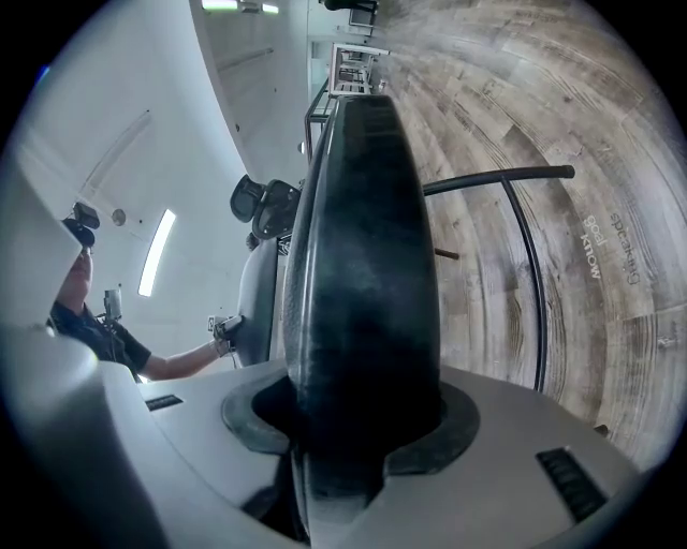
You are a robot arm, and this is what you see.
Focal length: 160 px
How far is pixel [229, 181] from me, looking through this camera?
2.28 m
